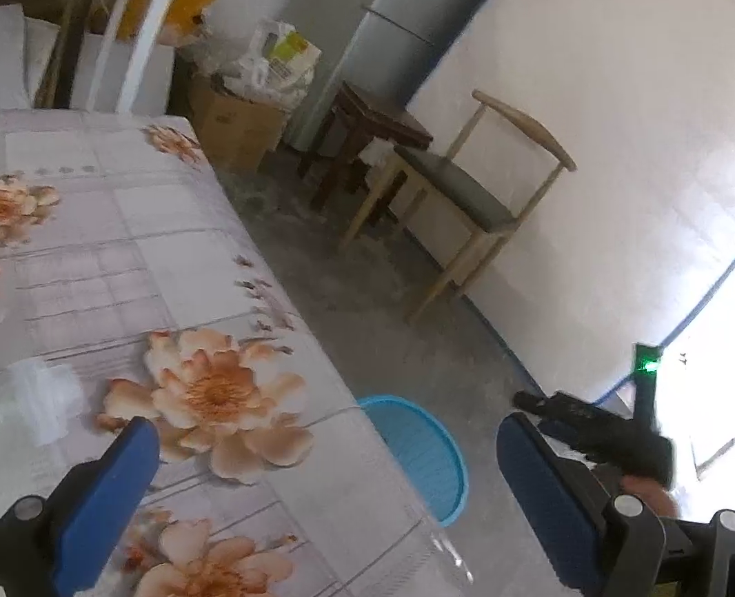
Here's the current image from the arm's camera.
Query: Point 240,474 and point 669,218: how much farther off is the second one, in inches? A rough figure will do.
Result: 37
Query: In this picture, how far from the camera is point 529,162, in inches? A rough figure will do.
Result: 57
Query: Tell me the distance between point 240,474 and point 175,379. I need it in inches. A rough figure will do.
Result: 3
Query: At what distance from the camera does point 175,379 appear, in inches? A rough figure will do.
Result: 9
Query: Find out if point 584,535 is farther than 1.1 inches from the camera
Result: Yes.
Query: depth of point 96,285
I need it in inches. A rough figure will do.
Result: 10
